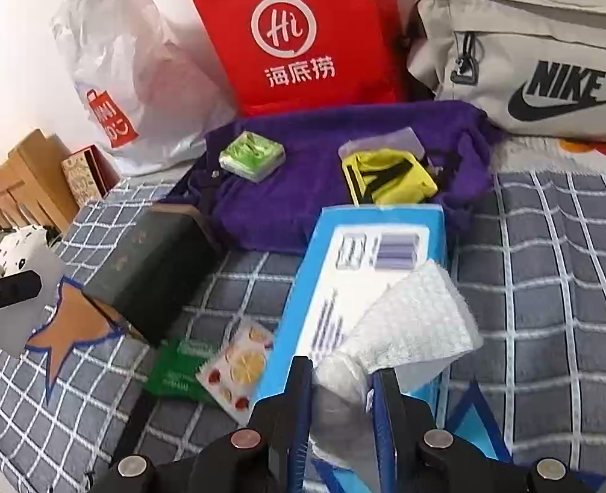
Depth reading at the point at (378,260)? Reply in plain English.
0.221 meters, roughly.
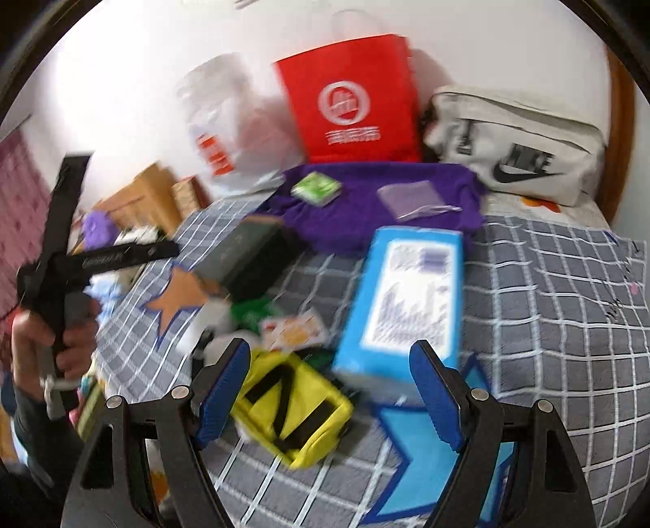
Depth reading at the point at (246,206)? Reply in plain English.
0.503 meters, roughly.
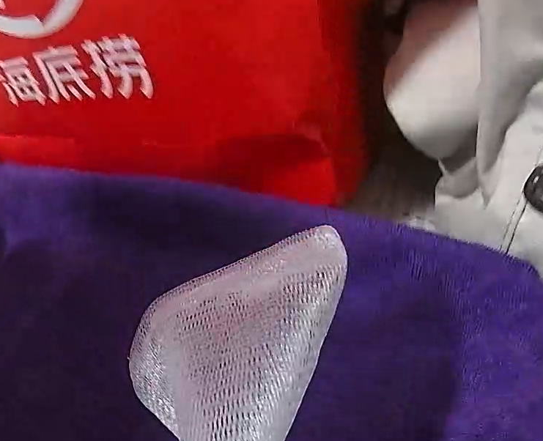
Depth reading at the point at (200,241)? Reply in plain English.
0.192 meters, roughly.
